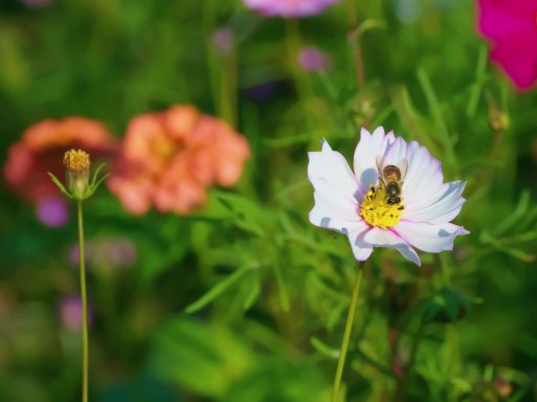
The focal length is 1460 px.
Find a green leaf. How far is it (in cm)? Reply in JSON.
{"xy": [218, 289], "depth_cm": 52.5}
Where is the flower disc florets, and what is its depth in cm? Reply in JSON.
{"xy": [380, 209], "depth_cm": 44.4}
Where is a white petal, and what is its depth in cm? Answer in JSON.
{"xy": [429, 235], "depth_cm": 44.1}
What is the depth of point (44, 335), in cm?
78.5
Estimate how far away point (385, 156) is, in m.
0.462
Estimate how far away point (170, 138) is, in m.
0.666
